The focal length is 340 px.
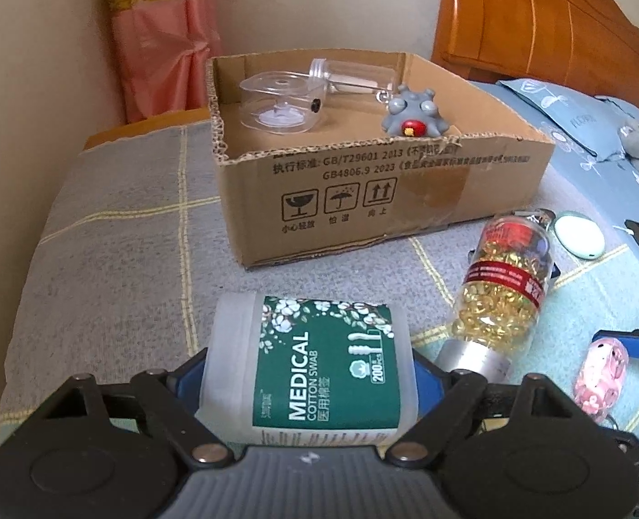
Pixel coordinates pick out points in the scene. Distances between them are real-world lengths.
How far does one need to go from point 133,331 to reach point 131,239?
0.079 metres

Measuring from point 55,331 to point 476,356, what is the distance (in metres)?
0.233

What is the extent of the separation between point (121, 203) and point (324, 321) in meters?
0.211

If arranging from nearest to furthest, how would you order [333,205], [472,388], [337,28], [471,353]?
1. [472,388]
2. [471,353]
3. [333,205]
4. [337,28]

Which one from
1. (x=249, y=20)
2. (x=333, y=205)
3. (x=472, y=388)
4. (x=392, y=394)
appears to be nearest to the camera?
(x=472, y=388)

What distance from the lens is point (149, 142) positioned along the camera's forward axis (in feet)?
1.019

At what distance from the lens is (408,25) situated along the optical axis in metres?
0.914

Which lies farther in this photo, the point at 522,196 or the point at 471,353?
the point at 522,196

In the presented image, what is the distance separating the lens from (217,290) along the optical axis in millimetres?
193

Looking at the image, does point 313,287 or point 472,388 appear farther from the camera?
point 313,287

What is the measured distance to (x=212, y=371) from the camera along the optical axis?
114 mm

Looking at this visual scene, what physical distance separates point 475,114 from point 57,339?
395mm

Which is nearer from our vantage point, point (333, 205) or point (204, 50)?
point (333, 205)

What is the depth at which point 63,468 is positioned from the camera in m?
0.042

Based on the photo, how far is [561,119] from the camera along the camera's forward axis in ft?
2.407

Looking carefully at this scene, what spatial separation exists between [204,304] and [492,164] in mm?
208

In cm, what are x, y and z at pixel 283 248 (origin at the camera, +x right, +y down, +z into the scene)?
(-2.1, -0.7, 20.0)

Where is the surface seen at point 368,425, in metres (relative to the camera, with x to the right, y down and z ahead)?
(0.017, 0.056, 0.105)

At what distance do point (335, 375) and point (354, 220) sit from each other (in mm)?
109

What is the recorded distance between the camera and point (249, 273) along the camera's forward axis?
203 mm

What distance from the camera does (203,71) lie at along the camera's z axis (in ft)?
2.009

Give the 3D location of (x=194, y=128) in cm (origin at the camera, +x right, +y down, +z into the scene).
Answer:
(-13.5, -14.4, 33.2)

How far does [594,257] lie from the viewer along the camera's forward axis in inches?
8.99
